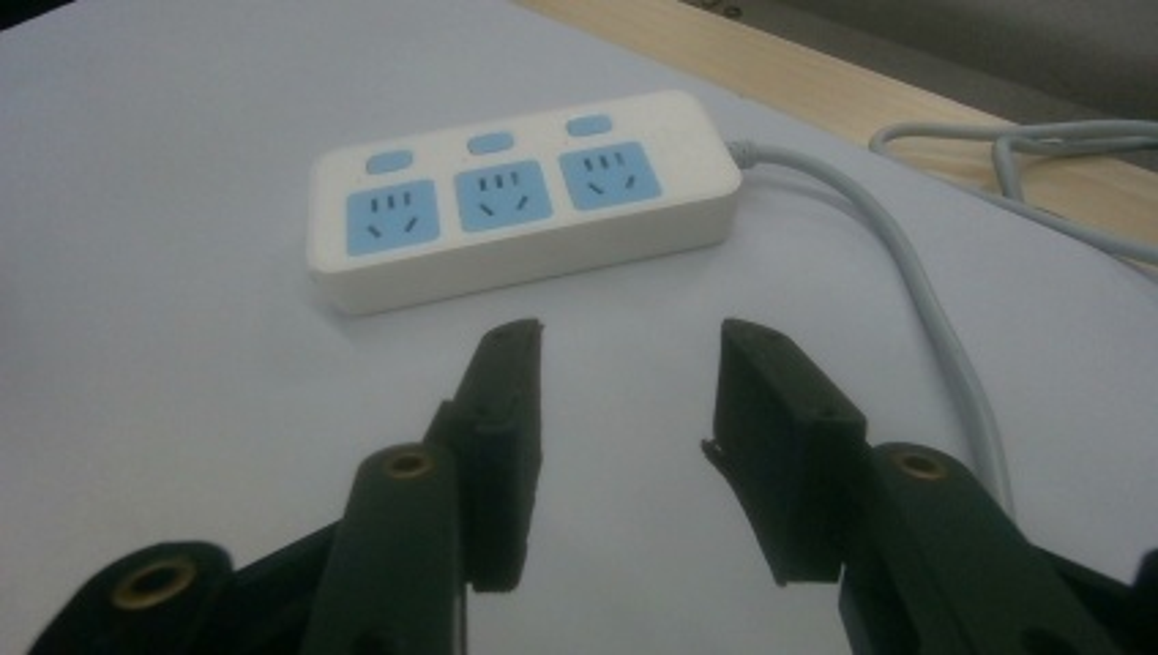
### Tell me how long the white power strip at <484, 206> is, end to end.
About 16.5 centimetres.

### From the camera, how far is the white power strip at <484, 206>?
About 22.7 centimetres.

